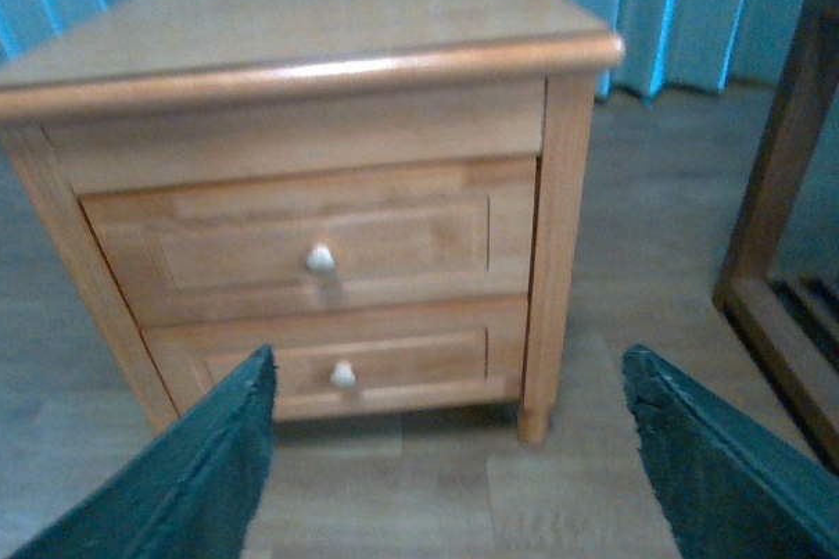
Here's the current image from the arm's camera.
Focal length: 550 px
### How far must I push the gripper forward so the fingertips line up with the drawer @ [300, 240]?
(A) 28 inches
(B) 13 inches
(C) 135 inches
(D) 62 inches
(B)

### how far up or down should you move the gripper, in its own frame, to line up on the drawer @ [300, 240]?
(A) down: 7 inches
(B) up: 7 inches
(A)

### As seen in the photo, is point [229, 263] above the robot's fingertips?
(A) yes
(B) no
(A)

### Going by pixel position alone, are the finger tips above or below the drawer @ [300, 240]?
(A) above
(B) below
(B)

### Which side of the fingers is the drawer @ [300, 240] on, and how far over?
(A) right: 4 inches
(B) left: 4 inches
(B)

